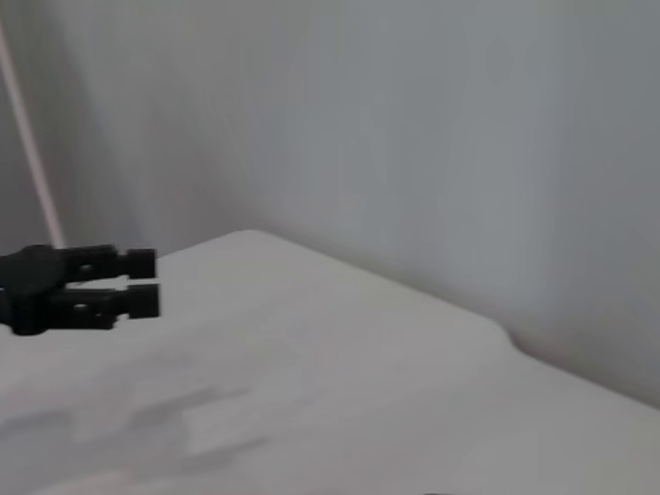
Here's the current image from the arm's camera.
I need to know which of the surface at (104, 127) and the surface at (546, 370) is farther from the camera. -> surface at (104, 127)
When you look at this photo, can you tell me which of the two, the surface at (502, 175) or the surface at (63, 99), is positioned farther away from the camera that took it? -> surface at (63, 99)
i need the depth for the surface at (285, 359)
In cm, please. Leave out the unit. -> 63.4
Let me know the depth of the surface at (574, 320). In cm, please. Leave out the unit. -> 58.9
